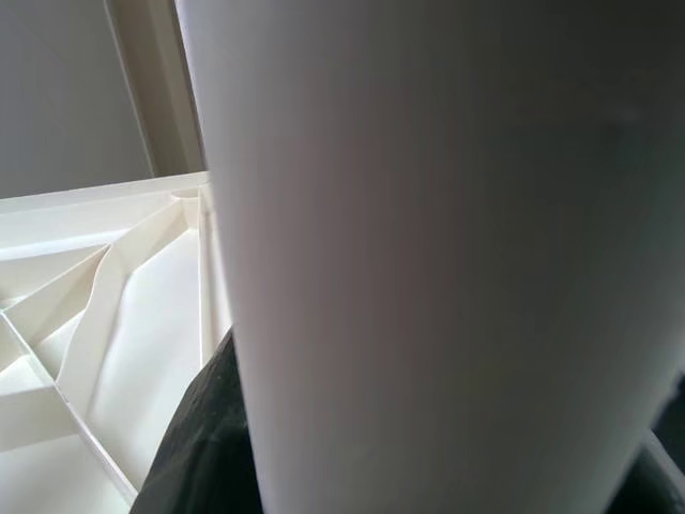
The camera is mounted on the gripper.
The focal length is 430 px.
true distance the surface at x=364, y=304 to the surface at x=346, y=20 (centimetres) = 3.3
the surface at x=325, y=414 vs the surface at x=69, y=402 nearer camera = surface at x=325, y=414
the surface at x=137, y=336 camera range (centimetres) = 25.4
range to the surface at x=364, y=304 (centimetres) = 5.5
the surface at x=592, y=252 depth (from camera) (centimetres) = 5.2
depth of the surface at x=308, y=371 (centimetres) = 6.1
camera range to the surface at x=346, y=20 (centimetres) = 4.5
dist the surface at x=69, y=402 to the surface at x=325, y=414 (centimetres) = 20.5
